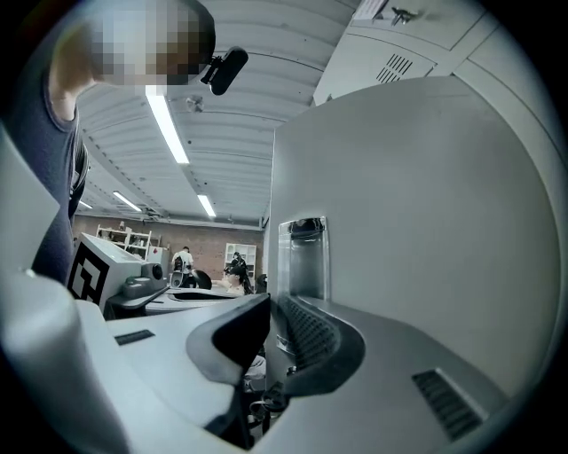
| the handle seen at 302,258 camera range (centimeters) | 10.6 |
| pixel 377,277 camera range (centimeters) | 7.7 |
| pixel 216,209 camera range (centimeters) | 390.4 |
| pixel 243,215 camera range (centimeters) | 443.2 |
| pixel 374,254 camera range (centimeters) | 8.1 |
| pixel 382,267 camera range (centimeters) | 7.6 |
